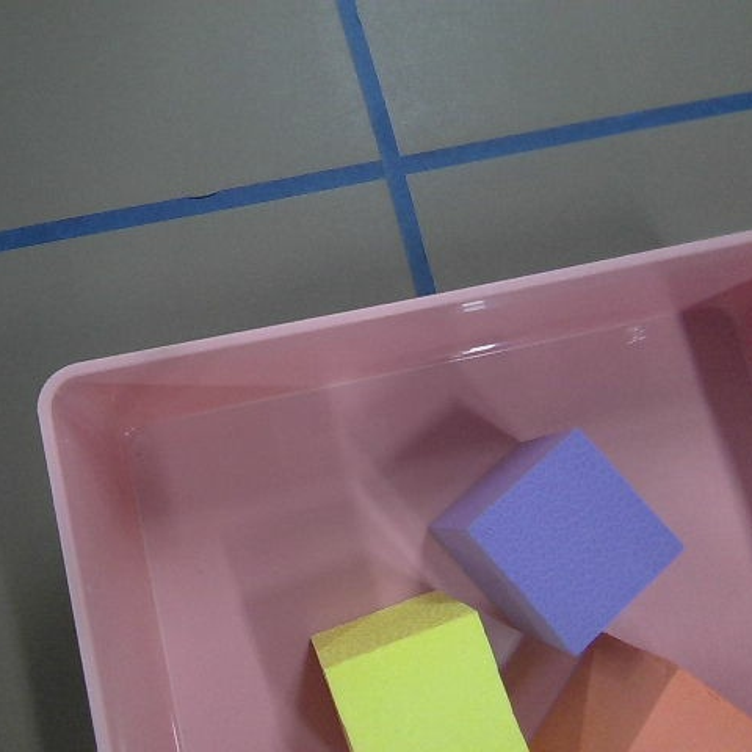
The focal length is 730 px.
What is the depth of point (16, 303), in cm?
34.3
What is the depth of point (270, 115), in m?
0.367
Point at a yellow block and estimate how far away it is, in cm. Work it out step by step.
Pixel: (414, 682)
Endpoints: (342, 721), (495, 665)
Apparent size = √((495 − 342)² + (721 − 665)²) = 163 px
Real size ≈ 6.0 cm
Distance from the camera = focal length × real size ÷ apparent size = 730 × 6.0 ÷ 163 = 26.9 cm
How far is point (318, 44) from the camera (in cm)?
37.5
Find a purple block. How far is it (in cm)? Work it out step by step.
Pixel: (556, 539)
Endpoints: (493, 467), (621, 609)
Apparent size = √((621 − 493)² + (609 − 467)²) = 191 px
Real size ≈ 7.6 cm
Distance from the camera = focal length × real size ÷ apparent size = 730 × 7.6 ÷ 191 = 29.0 cm
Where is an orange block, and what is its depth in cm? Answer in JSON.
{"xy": [627, 701], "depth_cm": 28.5}
